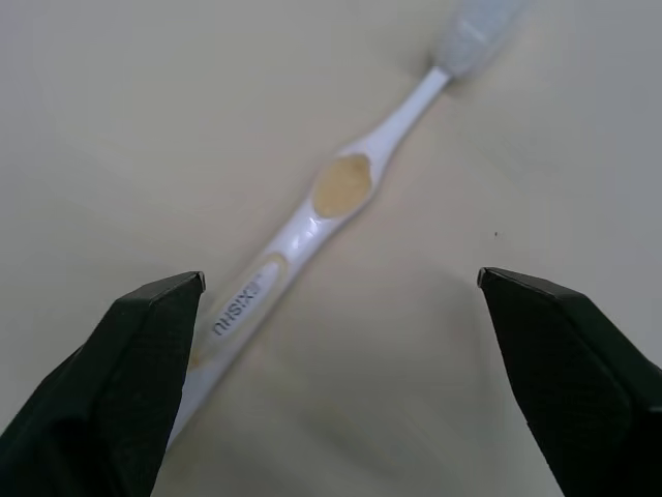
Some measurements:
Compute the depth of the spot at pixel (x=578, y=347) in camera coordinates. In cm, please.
6.5
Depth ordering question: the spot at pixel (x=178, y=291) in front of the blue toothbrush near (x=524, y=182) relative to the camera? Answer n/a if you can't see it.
n/a
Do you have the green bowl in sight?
no
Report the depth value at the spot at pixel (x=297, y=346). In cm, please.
10.9
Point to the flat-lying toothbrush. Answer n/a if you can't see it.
(x=322, y=212)
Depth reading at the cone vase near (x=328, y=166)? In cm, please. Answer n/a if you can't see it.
n/a
